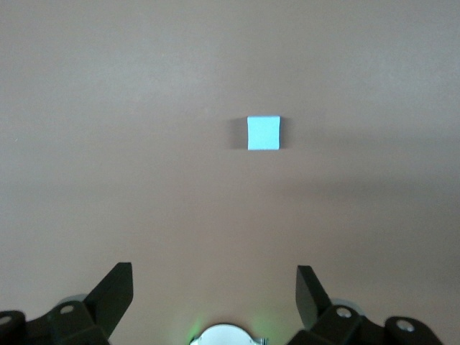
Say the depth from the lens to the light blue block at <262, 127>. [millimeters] 524 millimeters
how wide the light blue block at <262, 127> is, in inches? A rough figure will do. 2 inches
